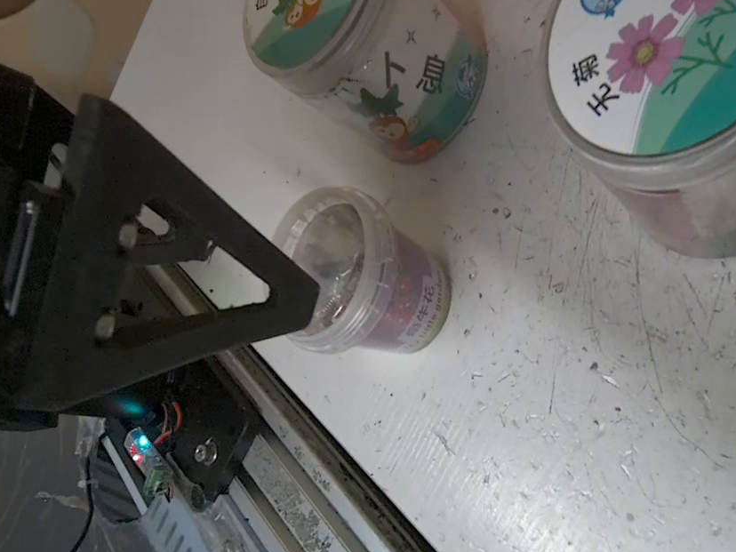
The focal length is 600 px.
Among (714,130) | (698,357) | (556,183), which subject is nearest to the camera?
(714,130)

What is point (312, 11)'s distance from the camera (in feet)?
0.92

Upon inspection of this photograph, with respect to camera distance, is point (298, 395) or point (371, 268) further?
point (298, 395)

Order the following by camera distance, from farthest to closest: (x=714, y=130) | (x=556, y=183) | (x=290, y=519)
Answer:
1. (x=290, y=519)
2. (x=556, y=183)
3. (x=714, y=130)

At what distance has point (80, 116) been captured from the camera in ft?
0.53

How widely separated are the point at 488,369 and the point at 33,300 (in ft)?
0.60

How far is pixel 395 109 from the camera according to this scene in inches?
11.99

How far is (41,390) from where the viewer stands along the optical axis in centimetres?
16.0

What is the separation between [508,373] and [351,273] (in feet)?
0.27

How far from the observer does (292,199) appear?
0.40 meters

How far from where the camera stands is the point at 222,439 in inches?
14.78

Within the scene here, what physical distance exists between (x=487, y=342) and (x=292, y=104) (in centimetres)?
21.9

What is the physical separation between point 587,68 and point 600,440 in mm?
135

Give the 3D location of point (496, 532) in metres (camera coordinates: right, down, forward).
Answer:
(0.058, 0.108, 0.252)

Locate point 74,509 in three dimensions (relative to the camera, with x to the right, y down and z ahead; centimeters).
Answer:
(-21.5, 16.8, 48.5)

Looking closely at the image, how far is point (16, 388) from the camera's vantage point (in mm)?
157

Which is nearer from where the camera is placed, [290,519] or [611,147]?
[611,147]

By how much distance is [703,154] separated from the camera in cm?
15.1

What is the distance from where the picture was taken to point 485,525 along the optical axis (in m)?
0.26

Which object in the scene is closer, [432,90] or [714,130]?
[714,130]

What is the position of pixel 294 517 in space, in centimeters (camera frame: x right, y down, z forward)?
(-3.9, 12.7, 33.4)

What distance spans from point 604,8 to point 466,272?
0.462 feet

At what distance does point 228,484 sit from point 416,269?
0.19 meters
